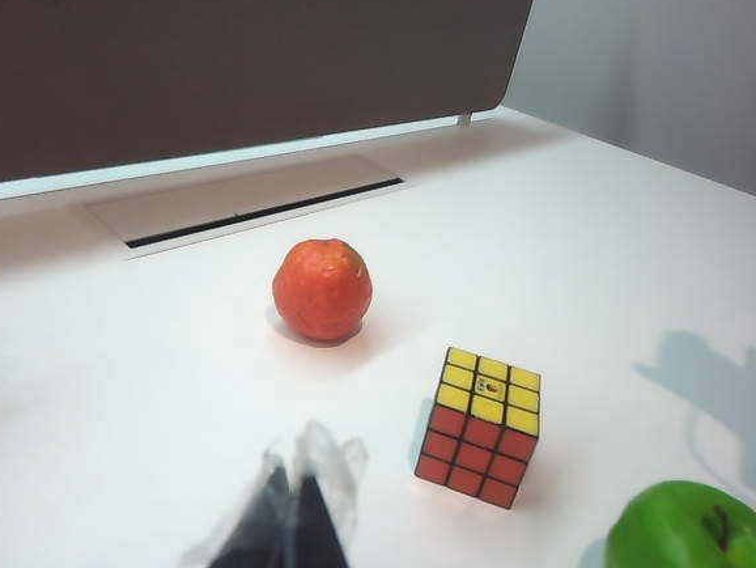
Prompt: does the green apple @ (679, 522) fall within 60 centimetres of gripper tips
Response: yep

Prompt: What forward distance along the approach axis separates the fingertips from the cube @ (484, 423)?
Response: 17.2 centimetres

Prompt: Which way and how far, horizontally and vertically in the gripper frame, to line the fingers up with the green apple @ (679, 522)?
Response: right 15.5 centimetres, down 15.2 centimetres

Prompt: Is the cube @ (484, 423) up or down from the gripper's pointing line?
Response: down

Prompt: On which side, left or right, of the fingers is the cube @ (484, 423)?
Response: right

